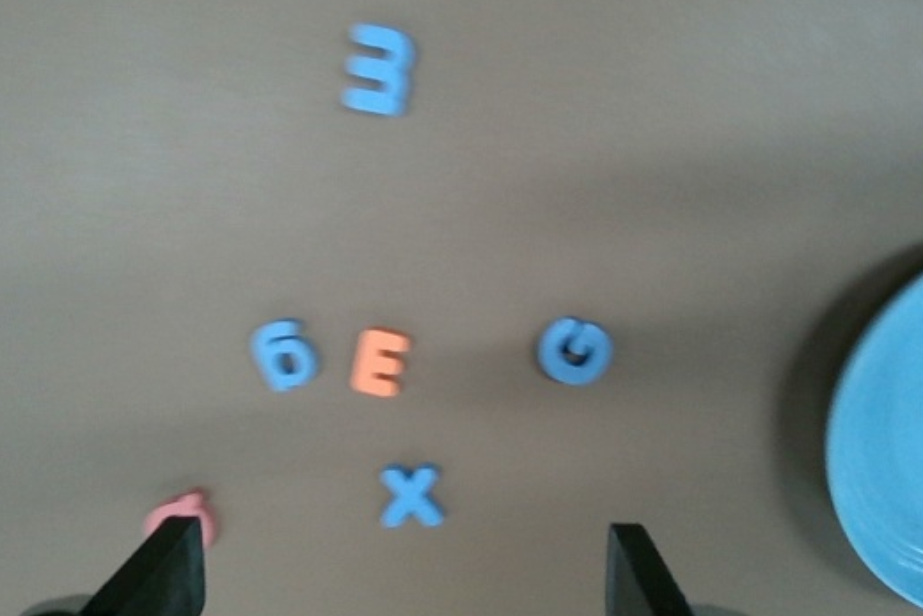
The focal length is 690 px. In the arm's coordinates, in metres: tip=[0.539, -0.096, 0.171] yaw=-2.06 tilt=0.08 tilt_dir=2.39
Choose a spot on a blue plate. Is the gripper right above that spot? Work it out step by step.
Blue plate: pixel (918, 434)
Spot straight below the gripper: (435, 362)
Offset right in the image ≈ 0.236 m
Offset up in the image ≈ -0.037 m
Image right, in the arm's axes = (cos(yaw), sin(yaw)) = (cos(-2.06), sin(-2.06)) = (-0.470, -0.883)
Image up, in the arm's axes = (-sin(yaw), cos(yaw)) = (0.883, -0.470)
Move = offset right × image right + offset up × image up = 0.236 × (-0.470, -0.883) + (-0.037) × (0.883, -0.470) = (-0.144, -0.191) m
New position = tip + move = (0.539, -0.096) + (-0.144, -0.191) = (0.395, -0.287) m
Length of the move = √((-0.144)² + (-0.191)²) = 0.239 m
Lined up (within 0.02 m)? 0.239 ≥ 0.02, so no
